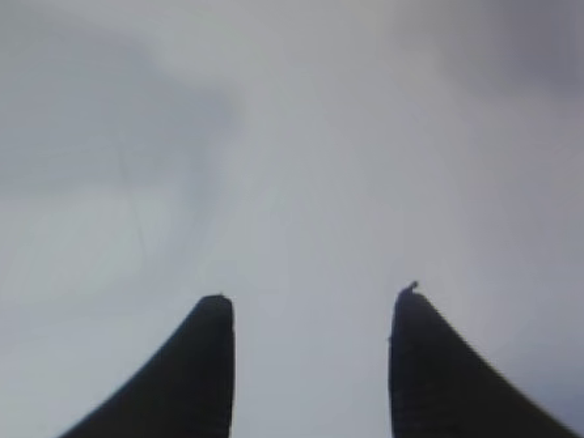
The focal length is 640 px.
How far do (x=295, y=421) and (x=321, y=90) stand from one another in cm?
14.9

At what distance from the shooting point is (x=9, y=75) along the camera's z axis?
27.4 centimetres

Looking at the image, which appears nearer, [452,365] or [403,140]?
[452,365]

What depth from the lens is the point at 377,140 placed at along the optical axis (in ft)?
0.936

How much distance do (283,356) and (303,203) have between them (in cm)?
6.9

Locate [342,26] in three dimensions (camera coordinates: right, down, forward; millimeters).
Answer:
(22, -85, 279)

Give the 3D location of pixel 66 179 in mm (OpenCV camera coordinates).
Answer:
(-98, -17, 280)

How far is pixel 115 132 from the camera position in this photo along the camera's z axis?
27.9cm

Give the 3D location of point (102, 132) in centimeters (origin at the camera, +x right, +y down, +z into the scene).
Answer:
(-8.2, -3.8, 27.9)

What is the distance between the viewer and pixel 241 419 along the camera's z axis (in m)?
0.297

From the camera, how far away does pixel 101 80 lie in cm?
27.6

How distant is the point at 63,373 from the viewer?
29.0 cm

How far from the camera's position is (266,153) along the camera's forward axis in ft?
0.930

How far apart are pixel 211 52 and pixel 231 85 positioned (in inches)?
0.65

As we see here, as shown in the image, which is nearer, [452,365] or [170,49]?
[452,365]

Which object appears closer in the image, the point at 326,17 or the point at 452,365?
the point at 452,365

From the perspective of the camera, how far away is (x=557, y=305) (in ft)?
0.980

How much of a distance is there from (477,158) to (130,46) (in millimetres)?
161

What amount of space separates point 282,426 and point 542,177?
0.163 m

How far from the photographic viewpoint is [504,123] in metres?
0.288
